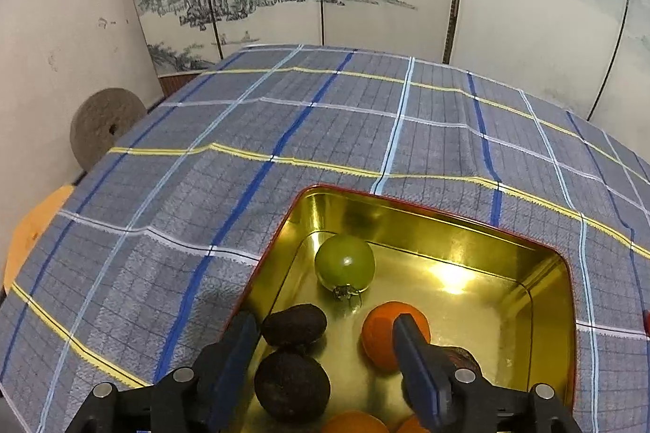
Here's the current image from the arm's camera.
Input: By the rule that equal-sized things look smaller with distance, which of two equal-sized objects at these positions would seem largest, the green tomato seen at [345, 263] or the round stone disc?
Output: the green tomato
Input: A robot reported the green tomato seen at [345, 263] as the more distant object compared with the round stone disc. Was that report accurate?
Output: no
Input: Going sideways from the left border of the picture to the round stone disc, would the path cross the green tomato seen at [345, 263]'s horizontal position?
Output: no
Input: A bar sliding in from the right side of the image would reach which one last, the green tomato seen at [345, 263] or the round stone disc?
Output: the round stone disc
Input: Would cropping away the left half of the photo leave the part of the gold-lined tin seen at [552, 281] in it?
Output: yes
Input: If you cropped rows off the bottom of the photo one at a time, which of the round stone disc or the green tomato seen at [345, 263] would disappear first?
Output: the green tomato
